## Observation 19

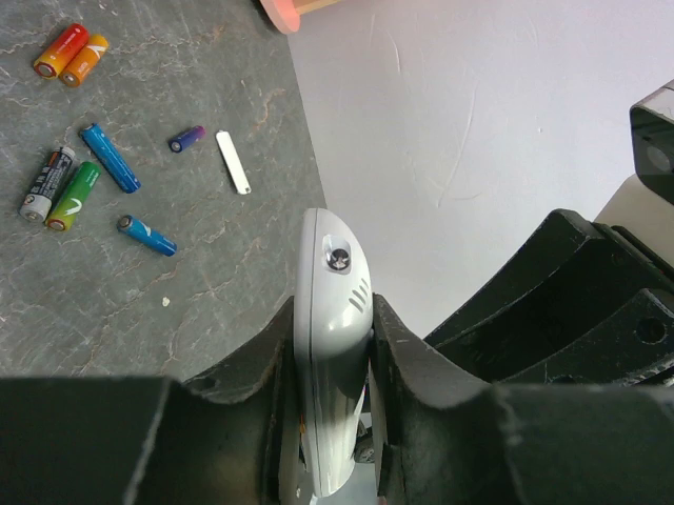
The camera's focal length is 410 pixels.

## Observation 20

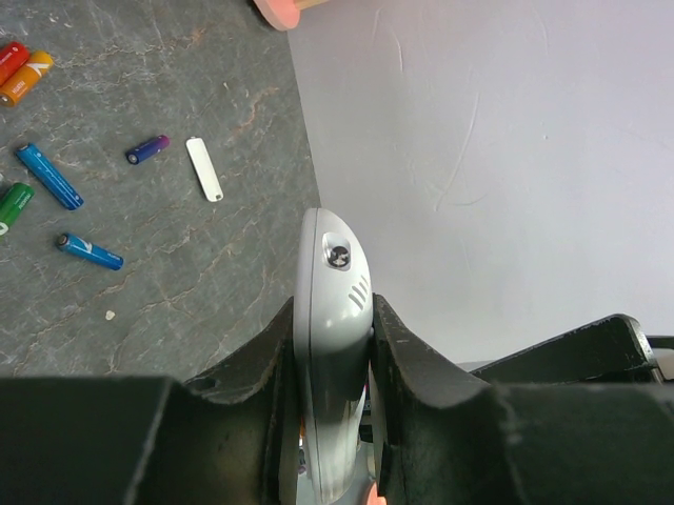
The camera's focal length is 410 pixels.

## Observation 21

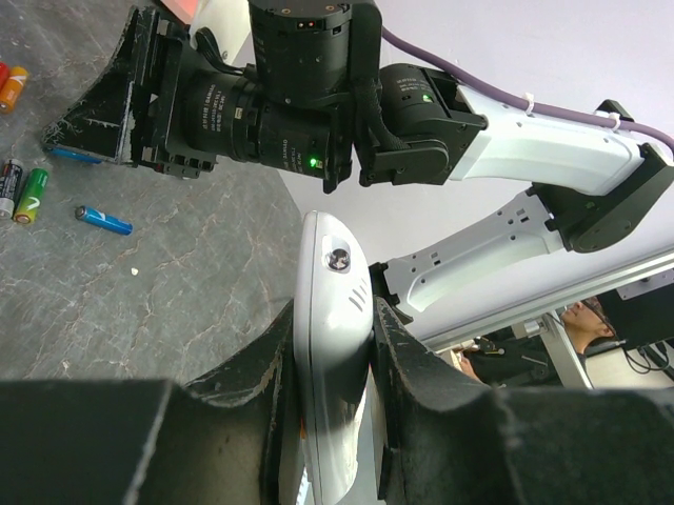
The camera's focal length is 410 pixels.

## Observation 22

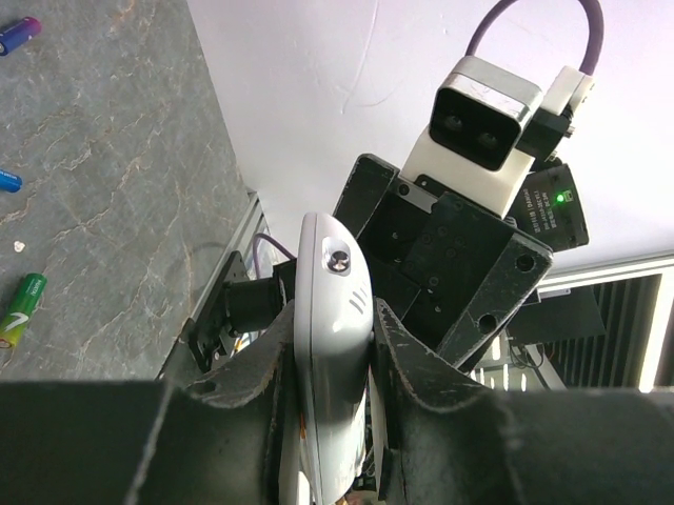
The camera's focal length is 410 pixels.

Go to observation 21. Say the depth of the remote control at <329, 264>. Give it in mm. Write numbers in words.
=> One hundred millimetres.
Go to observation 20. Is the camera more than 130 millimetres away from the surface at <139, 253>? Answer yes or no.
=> Yes.
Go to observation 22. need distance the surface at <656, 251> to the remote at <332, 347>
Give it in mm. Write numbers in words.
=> Nine hundred seventy-seven millimetres.
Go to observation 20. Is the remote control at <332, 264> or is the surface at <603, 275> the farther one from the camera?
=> The surface at <603, 275>.
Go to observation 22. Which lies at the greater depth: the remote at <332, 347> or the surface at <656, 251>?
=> The surface at <656, 251>.
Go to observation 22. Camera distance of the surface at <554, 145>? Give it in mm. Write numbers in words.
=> One hundred eighty-two millimetres.
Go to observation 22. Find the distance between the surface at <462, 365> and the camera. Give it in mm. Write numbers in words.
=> Two hundred nine millimetres.
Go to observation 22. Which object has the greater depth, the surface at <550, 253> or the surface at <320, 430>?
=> The surface at <550, 253>.
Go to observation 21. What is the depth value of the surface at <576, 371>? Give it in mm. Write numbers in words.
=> Nine hundred ninety-two millimetres.
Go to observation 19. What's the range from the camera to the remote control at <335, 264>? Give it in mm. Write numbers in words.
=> One hundred five millimetres.
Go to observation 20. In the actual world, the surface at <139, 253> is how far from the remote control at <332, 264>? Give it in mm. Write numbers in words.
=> Two hundred fifty-three millimetres.
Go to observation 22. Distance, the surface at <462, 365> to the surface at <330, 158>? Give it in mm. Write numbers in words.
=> Five hundred seventy-four millimetres.
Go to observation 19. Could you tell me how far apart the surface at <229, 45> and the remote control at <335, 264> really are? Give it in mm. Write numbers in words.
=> Four hundred nineteen millimetres.
